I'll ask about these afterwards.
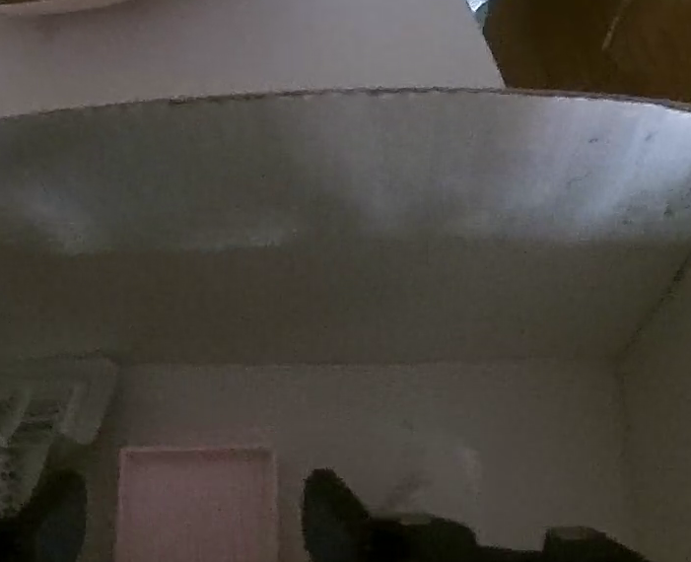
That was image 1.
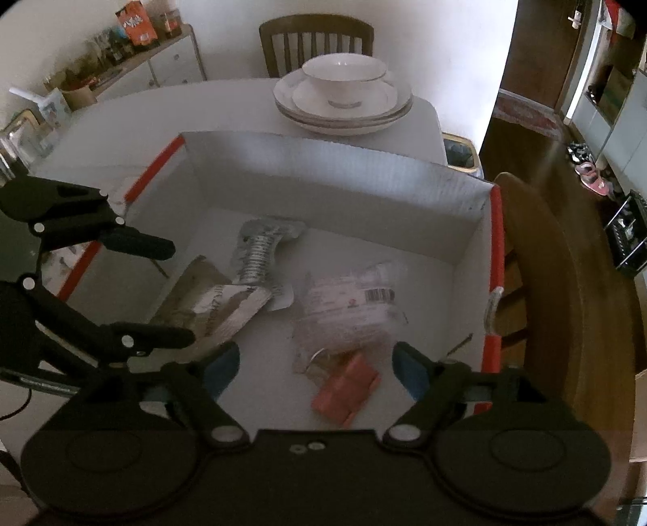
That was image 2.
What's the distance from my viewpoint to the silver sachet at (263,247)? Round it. approximately 0.27 m
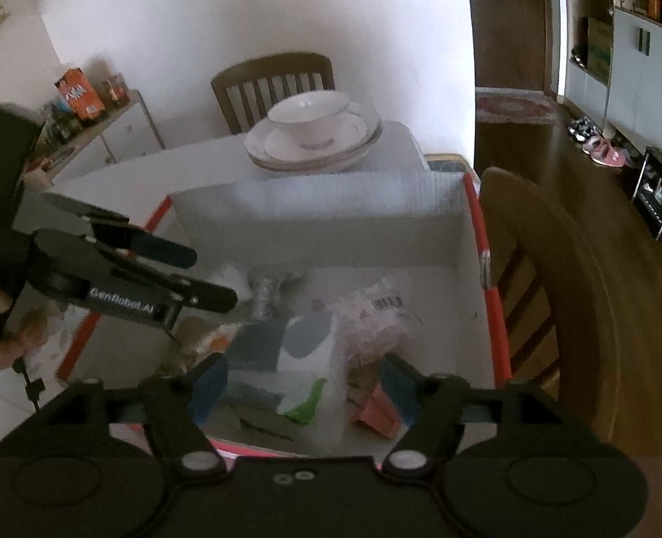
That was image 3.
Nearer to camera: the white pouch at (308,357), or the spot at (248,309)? the white pouch at (308,357)
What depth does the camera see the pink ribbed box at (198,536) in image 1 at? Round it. approximately 0.18 m
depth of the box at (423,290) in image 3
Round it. approximately 0.32 m
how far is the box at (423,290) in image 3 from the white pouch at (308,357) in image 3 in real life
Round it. approximately 0.16 m
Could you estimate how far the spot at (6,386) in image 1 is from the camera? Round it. approximately 0.20 m
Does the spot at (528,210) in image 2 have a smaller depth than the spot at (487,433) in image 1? no
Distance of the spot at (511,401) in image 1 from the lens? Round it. approximately 0.21 m
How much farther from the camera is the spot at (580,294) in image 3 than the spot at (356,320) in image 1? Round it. 0.07 m
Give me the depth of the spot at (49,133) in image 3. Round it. approximately 0.96 m
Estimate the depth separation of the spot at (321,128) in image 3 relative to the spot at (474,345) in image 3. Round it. approximately 0.22 m
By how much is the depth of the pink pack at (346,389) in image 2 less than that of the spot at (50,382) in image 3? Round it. 0.10 m
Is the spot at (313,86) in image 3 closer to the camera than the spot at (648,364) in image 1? no
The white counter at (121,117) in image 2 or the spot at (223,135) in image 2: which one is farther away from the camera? the white counter at (121,117) in image 2
